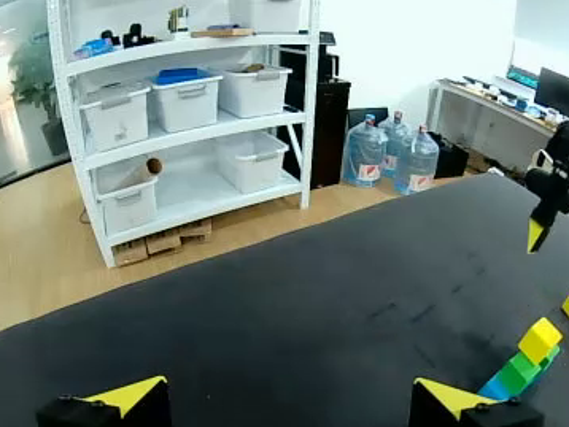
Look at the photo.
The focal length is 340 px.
Tell me by how much point (479,32) is farther from the camera than point (193,132). Report lengths in feet. Just the number.
Answer:
3.2
Tell me by how much point (8,254) is farther from the camera than point (134,138). Report lengths in feet. Just the number.
Answer:
0.7
Tell me by how much point (353,124) is farther from the camera than point (220,97). Report lengths in feet. Just the number.
Answer:
2.4
Estimate the camera's range to point (83,111). Report lengths in feet. Just the number.
Answer:
3.9
Between point (479,32) and point (353,124), how far is it? Report lengths in feet. Just the number.
Answer:
5.4
How far off is point (8,254) from point (83,111)? Report lengths in feet. Just the number.
Answer:
3.5
Measure the straight-line distance from point (134,138) to point (193,132). Report lengths in feet. Just the number.
Answer:
0.8
